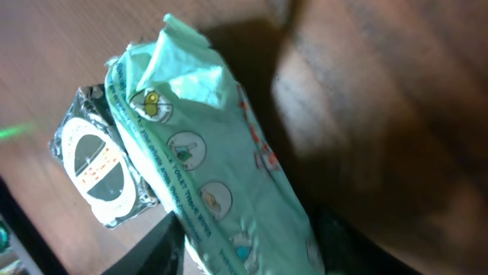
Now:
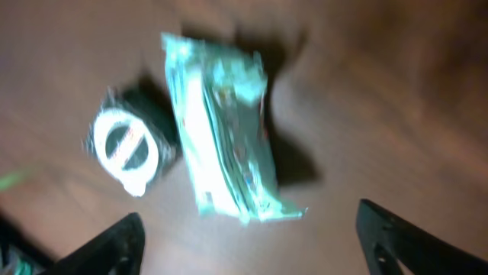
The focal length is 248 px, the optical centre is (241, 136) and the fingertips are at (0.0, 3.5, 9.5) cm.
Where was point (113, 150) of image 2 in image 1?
[82, 167]
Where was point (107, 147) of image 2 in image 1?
[76, 162]
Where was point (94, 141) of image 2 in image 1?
[62, 149]
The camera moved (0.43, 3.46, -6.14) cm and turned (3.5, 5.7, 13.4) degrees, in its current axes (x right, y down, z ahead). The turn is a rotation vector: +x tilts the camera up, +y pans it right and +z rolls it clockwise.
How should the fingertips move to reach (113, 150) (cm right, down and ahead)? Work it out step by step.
Match in image 1: (82, 167)
Lens distortion: small
With the camera's turn undone = (82, 167) rotated by (-3.5, -5.7, -13.4) degrees = (57, 228)
Disparity in y = 228 - 150 = 78 px
Pixels from centre = 228 - 136 = 92 px
Depth = (focal length * move down - pixels from centre * move ahead) / disparity = (248 * 3.46 - 92 * (-6.14)) / 78 = (858.08 - (-564.88)) / 78 = 1422.96 / 78 = 18.2 cm
Right of the camera = (x - centre x) * depth / focal length = (113 - 241) * 18.2 / 248 = -9.4 cm
Down from the camera = (y - centre y) * depth / focal length = (150 - 136) * 18.2 / 248 = 1.0 cm
Offset = (right, down, depth) - fingertips = (-9.4, 1.0, 18.2) - (0.0, 3.5, 9.5) = (-9.4, -2.5, 8.7) cm
Is that point where the fingertips would close? no
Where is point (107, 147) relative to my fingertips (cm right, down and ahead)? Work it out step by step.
Match in image 1: (76, 162)
Lens distortion: small
With the camera's turn undone = (76, 162) rotated by (-3.5, -5.7, -13.4) degrees = (49, 224)
Disparity in y = 224 - 147 = 77 px
Pixels from centre = 224 - 136 = 88 px
Depth = (focal length * move down - pixels from centre * move ahead) / disparity = (248 * 3.46 - 88 * (-6.14)) / 77 = (858.08 - (-540.32)) / 77 = 1398.4 / 77 = 18.2 cm
Right of the camera = (x - centre x) * depth / focal length = (107 - 241) * 18.2 / 248 = -9.8 cm
Down from the camera = (y - centre y) * depth / focal length = (147 - 136) * 18.2 / 248 = 0.8 cm
Offset = (right, down, depth) - fingertips = (-9.8, 0.8, 18.2) - (0.0, 3.5, 9.5) = (-9.8, -2.7, 8.7) cm
Is that point where the fingertips would close? no
